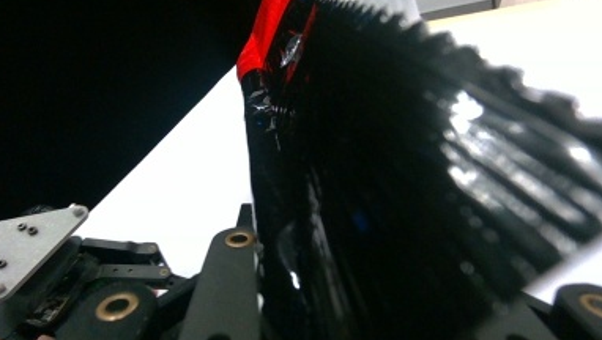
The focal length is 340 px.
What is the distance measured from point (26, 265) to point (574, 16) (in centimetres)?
50.4

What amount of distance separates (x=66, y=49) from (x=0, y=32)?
150 millimetres

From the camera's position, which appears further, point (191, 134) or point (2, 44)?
point (2, 44)

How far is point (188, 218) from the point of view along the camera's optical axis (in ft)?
1.323

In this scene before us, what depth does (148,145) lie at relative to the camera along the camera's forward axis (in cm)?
121.0

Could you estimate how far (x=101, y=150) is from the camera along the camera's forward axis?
3.625 feet

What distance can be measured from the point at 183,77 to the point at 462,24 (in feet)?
3.441

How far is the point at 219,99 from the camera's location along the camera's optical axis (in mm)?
611

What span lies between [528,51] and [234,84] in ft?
1.508

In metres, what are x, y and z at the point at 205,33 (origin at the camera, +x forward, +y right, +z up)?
(1.265, -0.359, 0.513)

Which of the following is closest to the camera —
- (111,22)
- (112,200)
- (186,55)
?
(112,200)

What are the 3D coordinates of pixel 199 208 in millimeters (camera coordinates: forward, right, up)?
(407, -122, -46)

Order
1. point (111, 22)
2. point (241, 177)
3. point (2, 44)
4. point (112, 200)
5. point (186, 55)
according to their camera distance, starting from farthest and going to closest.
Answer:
point (186, 55)
point (111, 22)
point (2, 44)
point (112, 200)
point (241, 177)

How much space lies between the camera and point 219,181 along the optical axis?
426 millimetres

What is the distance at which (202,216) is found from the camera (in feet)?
1.289

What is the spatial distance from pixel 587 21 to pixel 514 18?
0.070m

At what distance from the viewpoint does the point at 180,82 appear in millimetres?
1245

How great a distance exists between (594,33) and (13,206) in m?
1.317

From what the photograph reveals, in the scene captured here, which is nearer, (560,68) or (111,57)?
(560,68)

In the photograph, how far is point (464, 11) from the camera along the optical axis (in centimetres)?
167.3

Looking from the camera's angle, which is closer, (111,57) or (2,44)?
(2,44)

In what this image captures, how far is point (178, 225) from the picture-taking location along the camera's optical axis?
0.400 meters

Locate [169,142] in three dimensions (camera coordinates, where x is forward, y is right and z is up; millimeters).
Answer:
(574, -224, 47)
